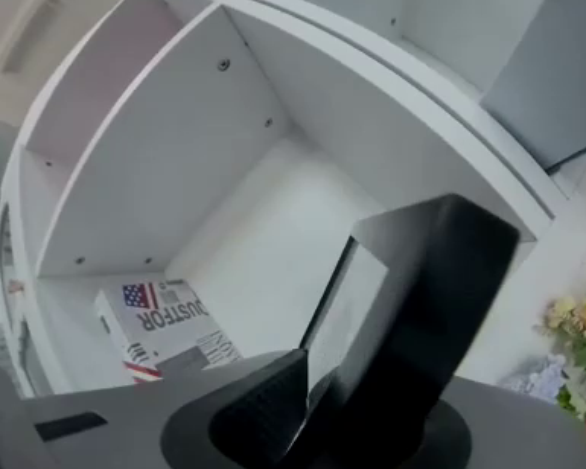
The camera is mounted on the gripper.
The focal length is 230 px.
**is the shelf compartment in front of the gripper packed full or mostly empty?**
It's mostly empty.

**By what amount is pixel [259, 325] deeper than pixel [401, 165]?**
208 millimetres.

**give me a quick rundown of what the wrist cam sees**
The camera is looking into a shelf unit with several compartments, with a dark gripper in the foreground. A printed item with a US-style flag and big lettering sits in the compartment at the lower left. Some flowers are visible at the right edge.

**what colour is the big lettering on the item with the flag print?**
Dark grey

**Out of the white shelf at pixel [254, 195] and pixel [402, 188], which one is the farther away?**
The white shelf at pixel [254, 195].

